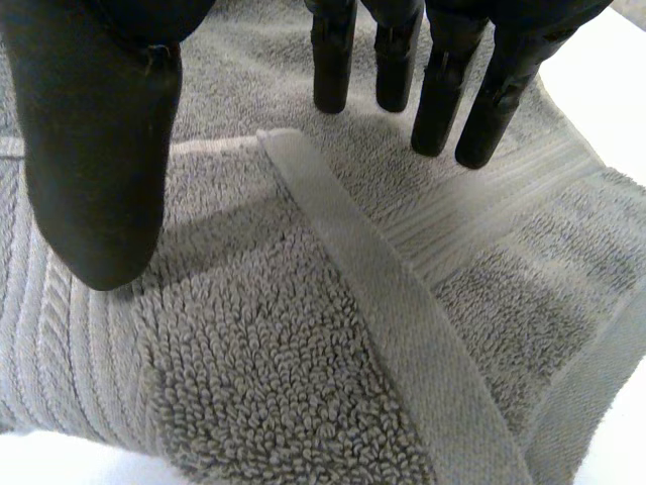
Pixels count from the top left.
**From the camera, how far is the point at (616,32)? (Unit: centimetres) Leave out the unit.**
45.8

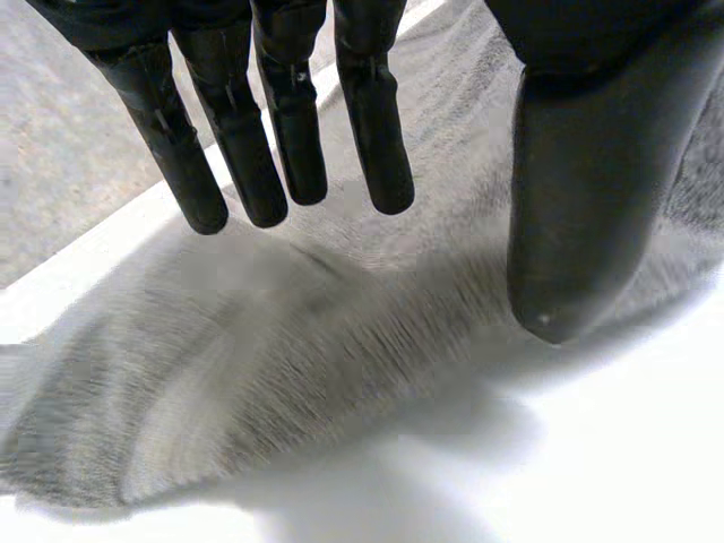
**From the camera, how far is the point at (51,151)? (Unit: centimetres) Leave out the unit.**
55.5

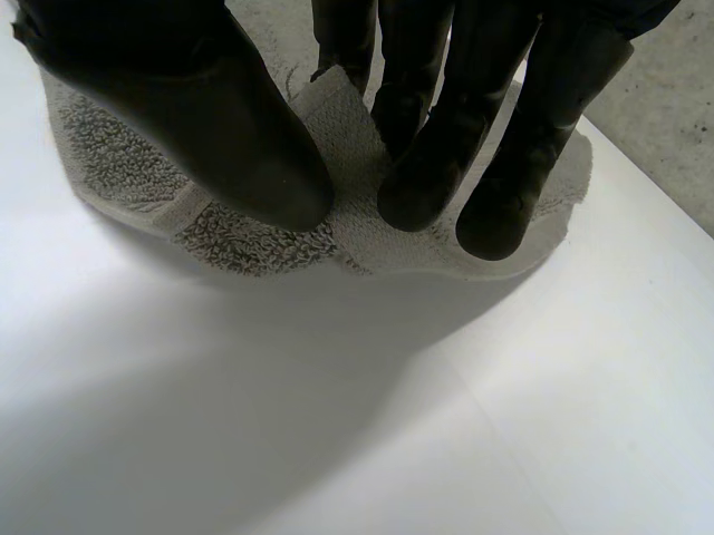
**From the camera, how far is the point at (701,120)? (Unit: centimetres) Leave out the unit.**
52.9

